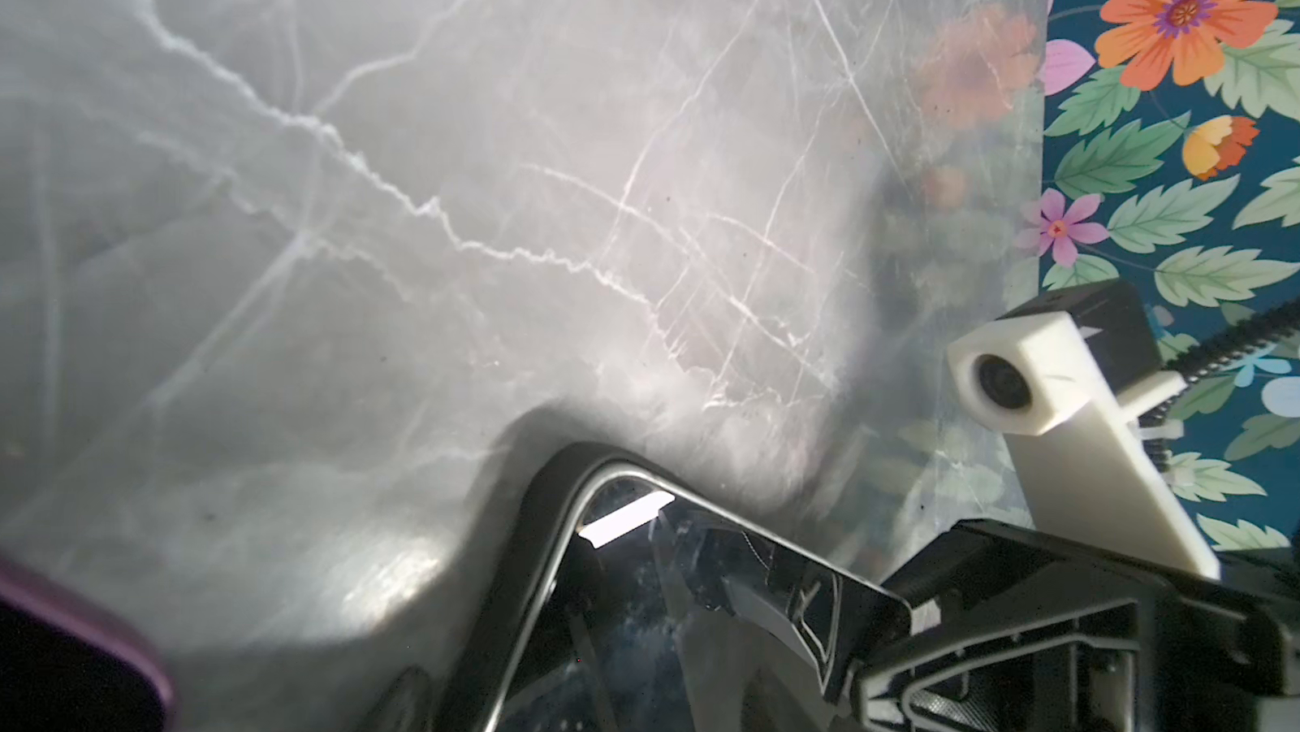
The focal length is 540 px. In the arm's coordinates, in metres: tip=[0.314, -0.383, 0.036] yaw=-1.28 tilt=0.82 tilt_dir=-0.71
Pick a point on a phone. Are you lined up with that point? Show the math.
Phone: pixel (7, 696)
Where the gripper would land if lowered straight down: (549, 675)
Offset right in the picture ≈ -0.070 m
Offset up in the picture ≈ 0.022 m, ignoring height (the point only appears below the landing spot because of the viewpoint)
Picture right, in the arm's axes = (cos(yaw), sin(yaw)) = (cos(-1.28), sin(-1.28)) = (0.287, -0.958)
Picture up, in the arm's axes = (-sin(yaw), cos(yaw)) = (0.958, 0.287)
Move = offset right × picture right + offset up × picture up = -0.070 × (0.287, -0.958) + 0.022 × (0.958, 0.287) = (0.001, 0.073) m
Target = tip + move = (0.314, -0.383) + (0.001, 0.073) = (0.315, -0.310) m
Length of the move = √(0.001² + 0.073²) = 0.073 m
Lined up (within 0.02 m)? 0.073 ≥ 0.02, so no
